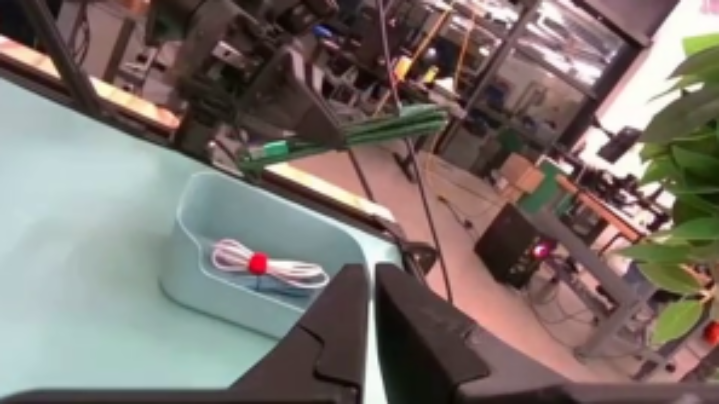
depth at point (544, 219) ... 3.59 m
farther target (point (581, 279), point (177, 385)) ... point (581, 279)
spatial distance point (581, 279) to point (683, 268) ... 3.48 m
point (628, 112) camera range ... 4.72 m
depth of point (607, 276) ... 3.14 m
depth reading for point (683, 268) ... 0.29 m
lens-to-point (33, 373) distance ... 0.30 m
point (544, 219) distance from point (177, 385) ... 3.55 m
